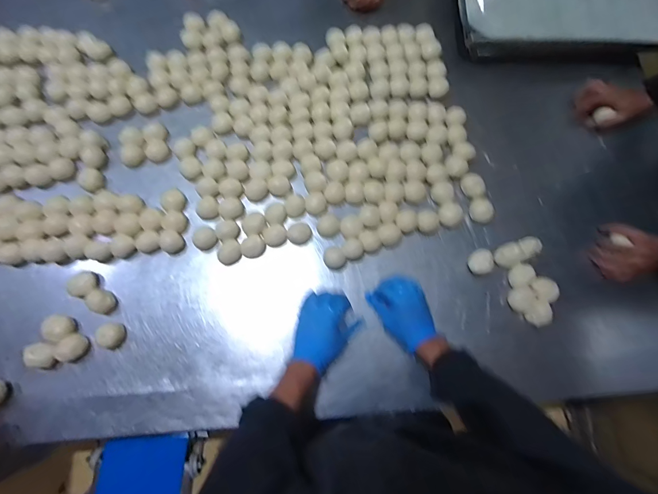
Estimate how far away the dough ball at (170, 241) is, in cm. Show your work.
Opposite edges: (158, 241), (185, 241)
True span ≈ 5.0 cm
Span in pixels = 185 − 158 = 27 px
Focal length ≈ 340 px
Distance = focal length × true span ÷ span in pixels = 340 × 5.0 ÷ 27 = 63.0 cm
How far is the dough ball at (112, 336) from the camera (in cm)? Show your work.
Opposite edges: (94, 335), (126, 335)
True span ≈ 5.6 cm
Span in pixels = 126 − 94 = 32 px
Distance = focal length × true span ÷ span in pixels = 340 × 5.6 ÷ 32 = 59.5 cm
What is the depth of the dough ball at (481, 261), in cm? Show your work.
Opposite edges: (467, 262), (494, 262)
True span ≈ 5.2 cm
Span in pixels = 494 − 467 = 27 px
Distance = focal length × true span ÷ span in pixels = 340 × 5.2 ÷ 27 = 65.5 cm
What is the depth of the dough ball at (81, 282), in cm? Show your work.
Opposite edges: (69, 294), (97, 274)
True span ≈ 6.2 cm
Span in pixels = √((97 − 69)² + (294 − 274)²) = 34 px
Distance = focal length × true span ÷ span in pixels = 340 × 6.2 ÷ 34 = 62.0 cm
